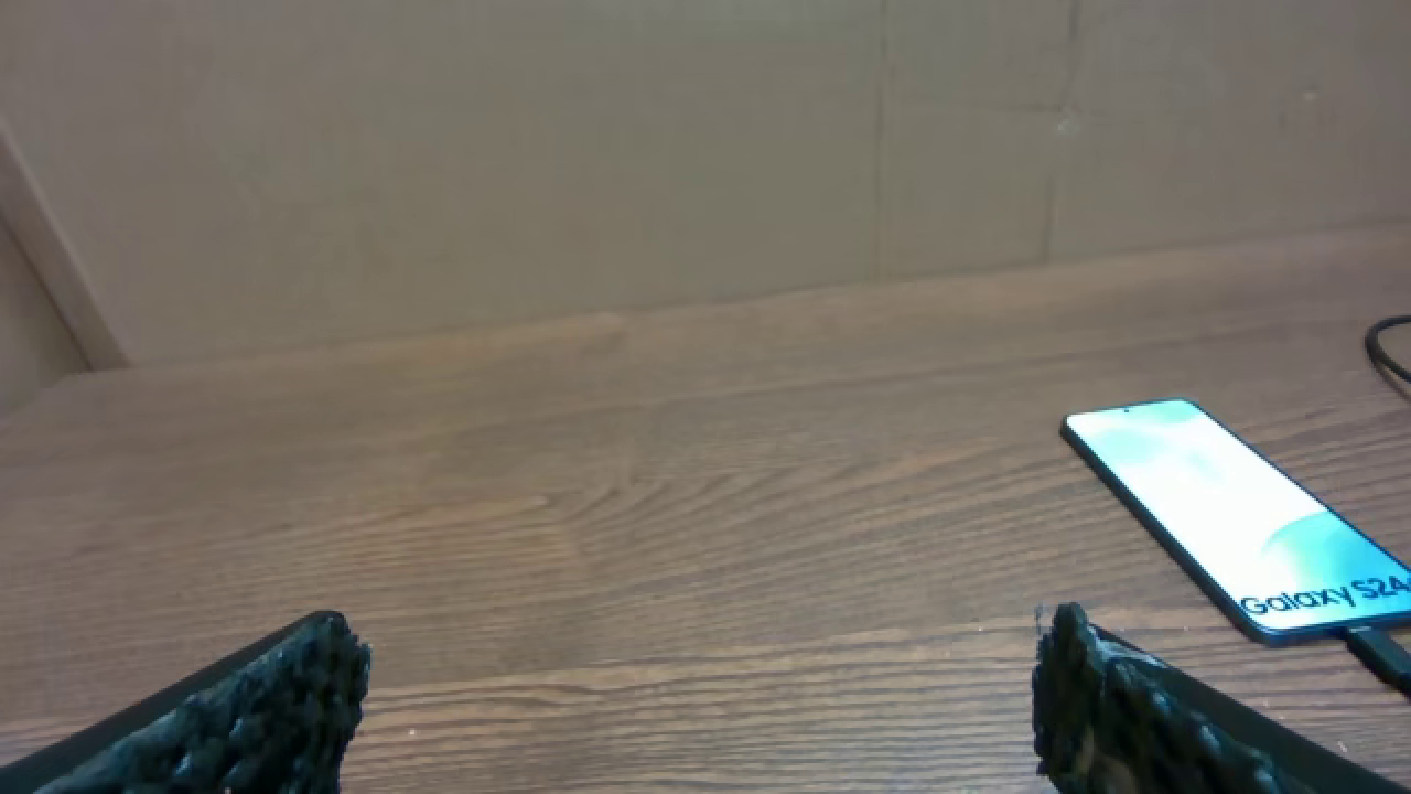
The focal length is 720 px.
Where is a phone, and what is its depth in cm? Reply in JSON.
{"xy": [1295, 574], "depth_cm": 29.0}
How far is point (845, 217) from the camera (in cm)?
60.0
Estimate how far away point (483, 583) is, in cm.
35.1
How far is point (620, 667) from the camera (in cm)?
29.8
